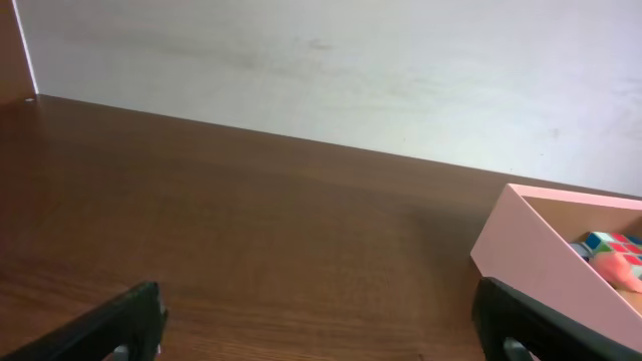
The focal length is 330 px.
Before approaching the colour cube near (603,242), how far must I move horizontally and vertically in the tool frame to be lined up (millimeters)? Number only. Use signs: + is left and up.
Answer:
[-314, -148]
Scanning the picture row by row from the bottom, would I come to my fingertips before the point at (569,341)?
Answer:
no
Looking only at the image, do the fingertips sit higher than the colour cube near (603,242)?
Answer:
no
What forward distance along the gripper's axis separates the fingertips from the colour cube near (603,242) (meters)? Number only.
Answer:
0.224
